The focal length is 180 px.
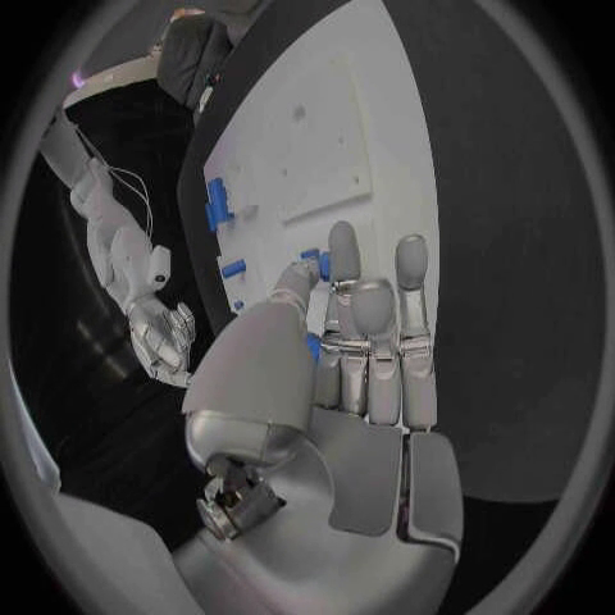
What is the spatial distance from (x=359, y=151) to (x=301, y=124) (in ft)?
0.22

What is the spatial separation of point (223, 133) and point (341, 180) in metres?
0.23

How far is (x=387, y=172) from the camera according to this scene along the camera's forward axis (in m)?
0.11

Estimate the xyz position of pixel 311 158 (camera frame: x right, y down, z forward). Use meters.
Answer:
(0.003, -0.111, 0.139)

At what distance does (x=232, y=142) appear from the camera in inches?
7.94

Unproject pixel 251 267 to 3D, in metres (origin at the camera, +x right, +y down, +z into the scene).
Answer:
(-0.090, -0.051, 0.262)

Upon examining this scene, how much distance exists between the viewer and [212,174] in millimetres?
268

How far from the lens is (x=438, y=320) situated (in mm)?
128

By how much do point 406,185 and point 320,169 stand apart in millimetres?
75

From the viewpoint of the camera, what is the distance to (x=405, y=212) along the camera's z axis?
0.370 ft

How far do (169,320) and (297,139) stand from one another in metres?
0.27

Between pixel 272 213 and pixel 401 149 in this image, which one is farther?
pixel 272 213

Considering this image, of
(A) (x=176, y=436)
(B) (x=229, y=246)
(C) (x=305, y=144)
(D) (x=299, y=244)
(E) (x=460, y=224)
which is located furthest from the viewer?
(A) (x=176, y=436)

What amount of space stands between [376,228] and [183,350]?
281 mm

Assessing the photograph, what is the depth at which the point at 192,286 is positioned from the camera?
1047mm

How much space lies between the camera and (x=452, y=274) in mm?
109

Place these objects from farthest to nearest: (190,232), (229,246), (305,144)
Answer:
1. (190,232)
2. (229,246)
3. (305,144)

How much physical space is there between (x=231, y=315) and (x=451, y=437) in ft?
1.62

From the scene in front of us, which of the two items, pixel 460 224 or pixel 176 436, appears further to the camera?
pixel 176 436

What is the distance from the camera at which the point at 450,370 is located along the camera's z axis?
132 mm

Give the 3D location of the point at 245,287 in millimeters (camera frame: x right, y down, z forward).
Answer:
(-111, -28, 292)

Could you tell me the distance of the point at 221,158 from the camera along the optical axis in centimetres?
23.3

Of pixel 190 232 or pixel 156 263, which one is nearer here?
pixel 156 263
